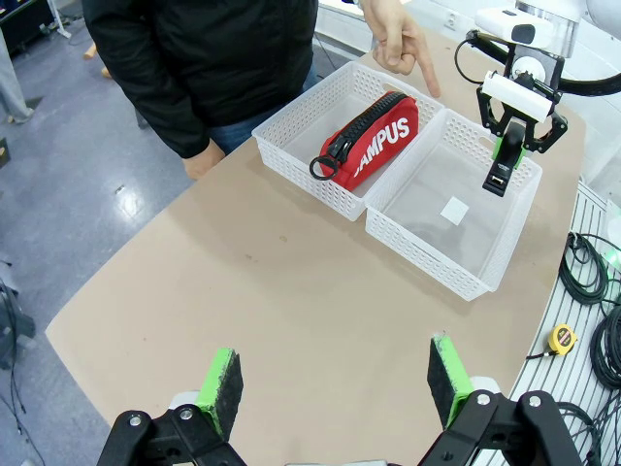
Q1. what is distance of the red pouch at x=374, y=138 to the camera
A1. 20.7 in

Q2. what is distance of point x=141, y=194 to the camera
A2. 65.1 in

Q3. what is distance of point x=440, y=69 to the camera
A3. 30.4 in

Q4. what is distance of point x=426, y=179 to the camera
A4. 23.0 in

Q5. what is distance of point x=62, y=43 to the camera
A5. 103.5 in

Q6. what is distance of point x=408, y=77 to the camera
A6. 29.2 in

